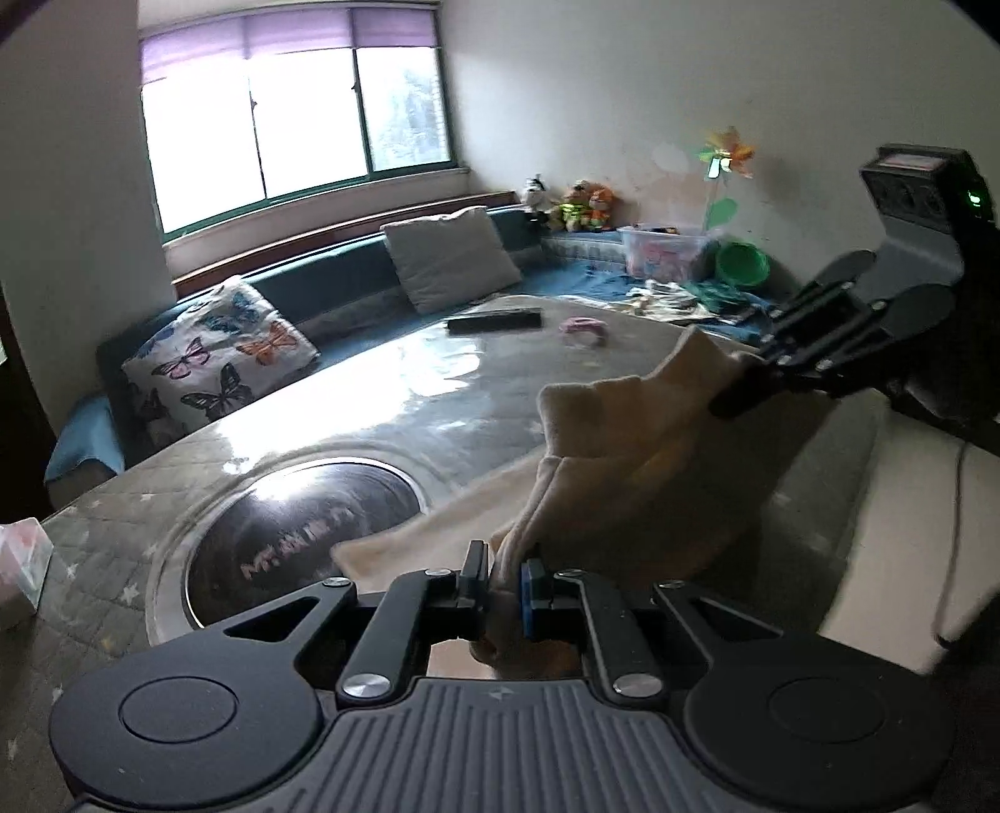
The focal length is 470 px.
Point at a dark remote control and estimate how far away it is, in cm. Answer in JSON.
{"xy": [519, 317], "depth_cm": 74.4}
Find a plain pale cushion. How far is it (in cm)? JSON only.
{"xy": [449, 261], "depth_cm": 207.0}
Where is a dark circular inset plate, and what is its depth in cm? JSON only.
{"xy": [272, 543], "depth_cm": 37.0}
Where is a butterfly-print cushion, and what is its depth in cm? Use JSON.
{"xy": [230, 348], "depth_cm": 140.5}
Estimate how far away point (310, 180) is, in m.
2.357
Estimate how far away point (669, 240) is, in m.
1.811
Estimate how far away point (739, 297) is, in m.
1.578
